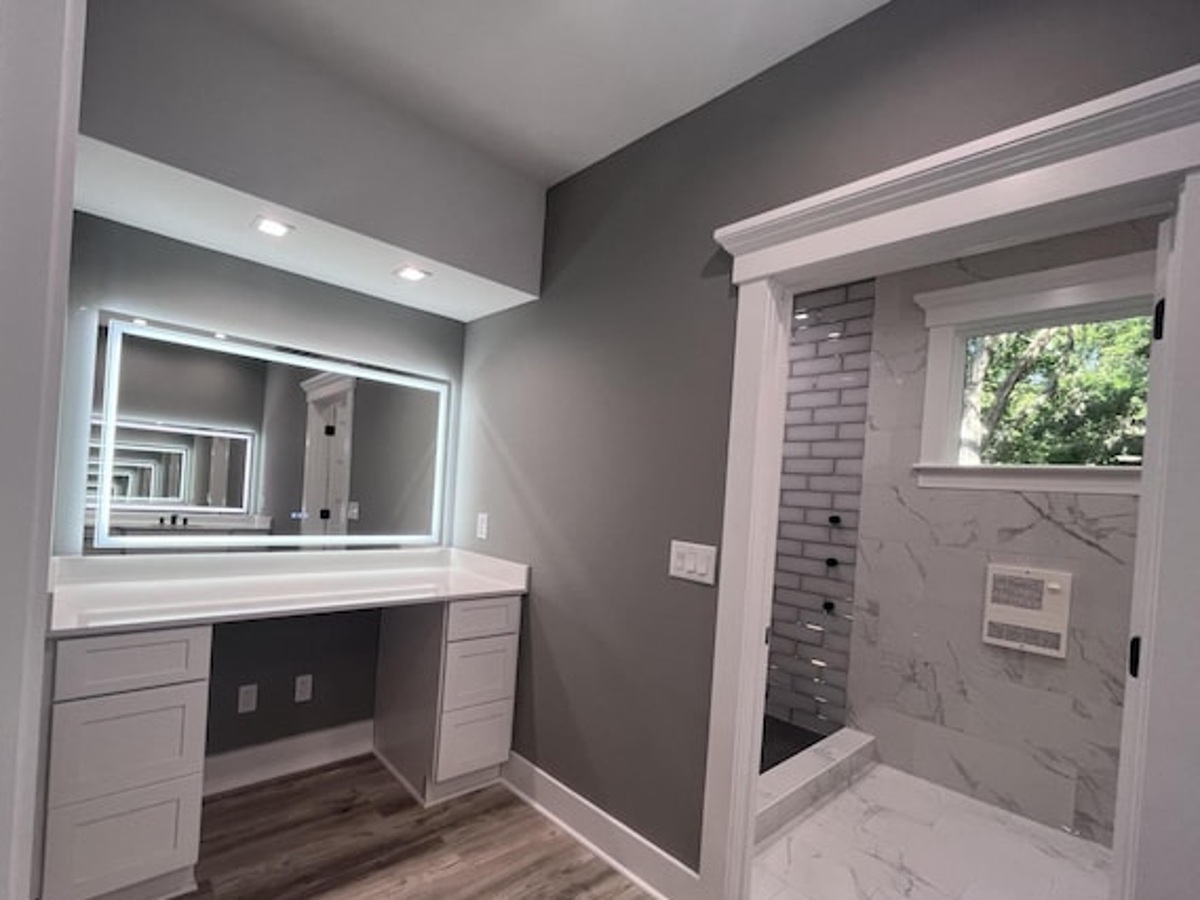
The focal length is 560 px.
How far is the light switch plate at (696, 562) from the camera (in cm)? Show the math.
Endpoints: (669, 562), (716, 562)
True size ≈ 15.3 cm
Size in pixels = 716 - 669 = 47 px
Distance = focal length × true size / size in pixels = 560 × 15.3 / 47 = 182.3 cm
